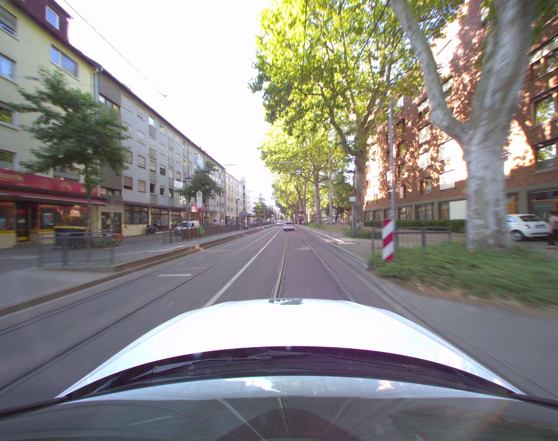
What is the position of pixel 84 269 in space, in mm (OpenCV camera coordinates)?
(-5712, 1420, 6005)

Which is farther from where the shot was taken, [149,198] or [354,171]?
[149,198]

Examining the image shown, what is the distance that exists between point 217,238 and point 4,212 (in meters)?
14.7

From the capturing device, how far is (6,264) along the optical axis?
8.02m

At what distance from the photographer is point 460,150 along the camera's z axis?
6.12 meters

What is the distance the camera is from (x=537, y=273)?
12.3 ft

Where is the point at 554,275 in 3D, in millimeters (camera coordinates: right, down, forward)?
(4611, 946, 3544)

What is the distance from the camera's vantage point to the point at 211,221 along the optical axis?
49.9m

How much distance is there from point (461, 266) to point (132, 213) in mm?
26839

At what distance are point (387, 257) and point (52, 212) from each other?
25.3 metres

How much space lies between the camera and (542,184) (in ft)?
43.9

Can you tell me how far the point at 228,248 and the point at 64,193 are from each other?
1277cm

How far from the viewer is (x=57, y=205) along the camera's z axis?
49.3 ft

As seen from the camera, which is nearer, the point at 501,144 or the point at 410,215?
the point at 501,144

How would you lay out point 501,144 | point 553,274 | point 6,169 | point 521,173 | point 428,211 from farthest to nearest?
point 428,211, point 521,173, point 6,169, point 501,144, point 553,274

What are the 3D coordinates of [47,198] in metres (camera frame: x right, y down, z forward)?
(-14.91, -1.29, 13.25)

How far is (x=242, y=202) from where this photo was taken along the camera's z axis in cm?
7491

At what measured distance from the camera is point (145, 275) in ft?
19.9

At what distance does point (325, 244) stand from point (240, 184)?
2538 inches

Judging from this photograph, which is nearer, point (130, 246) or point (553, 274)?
point (553, 274)

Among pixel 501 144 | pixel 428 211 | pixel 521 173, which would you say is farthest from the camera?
pixel 428 211

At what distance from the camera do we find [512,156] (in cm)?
1515

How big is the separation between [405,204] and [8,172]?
121 feet
